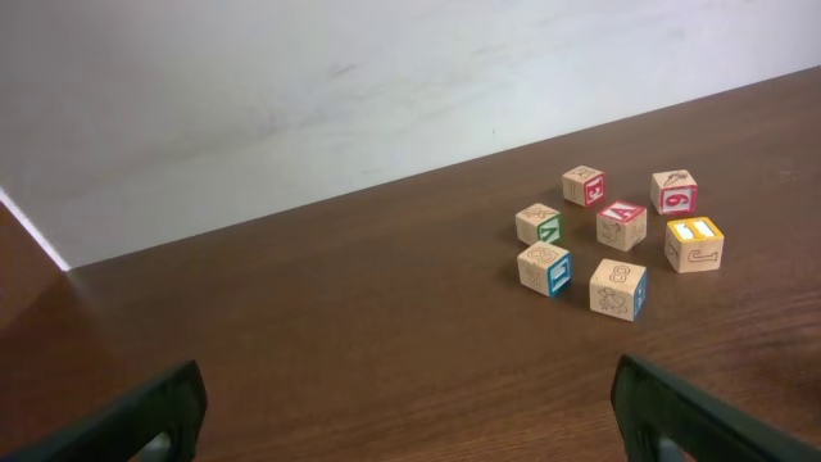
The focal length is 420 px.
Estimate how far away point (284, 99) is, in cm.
56.3
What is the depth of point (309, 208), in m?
0.625
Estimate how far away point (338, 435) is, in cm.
28.3
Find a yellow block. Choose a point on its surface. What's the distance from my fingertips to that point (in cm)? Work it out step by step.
Where the fingertips would meet: at (407, 380), depth ~ 9.5 cm
Yellow block: at (693, 244), depth ~ 31.2 cm
Forward = object depth - fingertip depth = 31.2 - 9.5 = 21.7 cm
Right of the fingertips ~ 21.4 cm
Down from the fingertips ~ -2.5 cm
Total distance = sqrt(forward**2 + right**2 + down**2) = sqrt(21.7**2 + 21.4**2 + (-2.5)**2) = 30.6 cm
